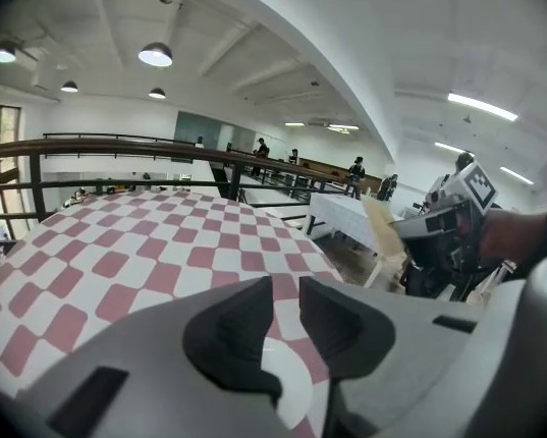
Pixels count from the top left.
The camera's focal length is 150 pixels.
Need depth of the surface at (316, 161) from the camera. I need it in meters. About 5.80 meters from the camera.
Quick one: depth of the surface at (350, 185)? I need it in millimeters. The surface at (350, 185) sits about 2404 millimeters away.
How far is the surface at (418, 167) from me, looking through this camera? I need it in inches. About 148 inches.
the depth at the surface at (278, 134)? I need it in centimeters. The camera is 609 centimeters from the surface at (278, 134).
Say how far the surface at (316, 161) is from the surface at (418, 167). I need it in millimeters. About 3826 millimeters, straight-line.
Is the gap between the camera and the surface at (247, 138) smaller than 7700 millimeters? Yep.
